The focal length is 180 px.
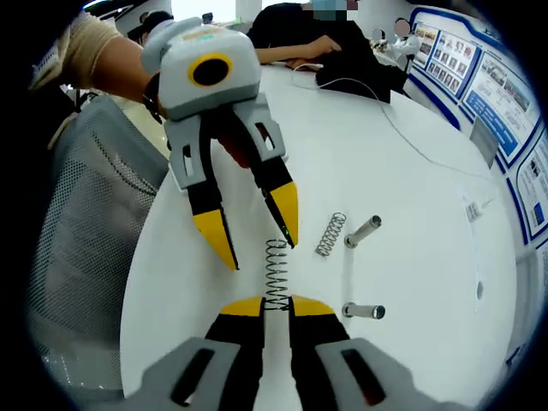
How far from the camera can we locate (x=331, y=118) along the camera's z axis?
0.998 ft

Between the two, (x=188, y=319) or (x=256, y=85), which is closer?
(x=256, y=85)

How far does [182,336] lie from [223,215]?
140mm

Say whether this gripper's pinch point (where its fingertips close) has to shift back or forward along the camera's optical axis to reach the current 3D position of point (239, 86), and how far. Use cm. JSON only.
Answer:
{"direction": "back", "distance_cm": 1.8}

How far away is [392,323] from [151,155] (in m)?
0.381

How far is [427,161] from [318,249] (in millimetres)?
337

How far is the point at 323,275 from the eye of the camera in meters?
0.176

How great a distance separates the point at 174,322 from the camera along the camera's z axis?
141mm

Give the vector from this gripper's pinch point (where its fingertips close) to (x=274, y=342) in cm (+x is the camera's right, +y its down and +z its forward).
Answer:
(-0.7, 6.4, 1.7)

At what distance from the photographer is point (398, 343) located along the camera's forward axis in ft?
0.444

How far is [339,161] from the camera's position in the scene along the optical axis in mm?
250

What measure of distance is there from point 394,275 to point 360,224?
7.8 cm

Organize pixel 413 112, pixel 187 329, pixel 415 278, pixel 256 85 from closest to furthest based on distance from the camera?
pixel 256 85, pixel 187 329, pixel 415 278, pixel 413 112

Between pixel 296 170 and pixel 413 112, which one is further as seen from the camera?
pixel 413 112

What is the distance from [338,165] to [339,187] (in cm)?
3.9

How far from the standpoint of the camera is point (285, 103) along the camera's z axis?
1.051 ft

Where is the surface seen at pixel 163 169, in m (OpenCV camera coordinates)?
(-0.170, -0.064, 0.226)

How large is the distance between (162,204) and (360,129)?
1.176 feet

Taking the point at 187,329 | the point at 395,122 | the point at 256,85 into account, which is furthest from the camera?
the point at 395,122

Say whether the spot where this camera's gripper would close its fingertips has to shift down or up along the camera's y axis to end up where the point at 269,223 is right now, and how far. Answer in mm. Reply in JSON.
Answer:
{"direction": "up", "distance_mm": 50}

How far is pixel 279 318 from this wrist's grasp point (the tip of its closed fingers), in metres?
0.051

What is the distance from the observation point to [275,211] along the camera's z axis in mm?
136

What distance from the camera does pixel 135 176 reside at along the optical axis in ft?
0.699

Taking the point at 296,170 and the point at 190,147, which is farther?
the point at 296,170

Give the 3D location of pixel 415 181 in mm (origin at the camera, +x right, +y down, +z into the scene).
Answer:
(245, -53, 249)

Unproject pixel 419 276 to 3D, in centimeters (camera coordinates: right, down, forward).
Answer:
(18.9, 8.6, 17.5)

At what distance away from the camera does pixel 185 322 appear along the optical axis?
5.62 inches
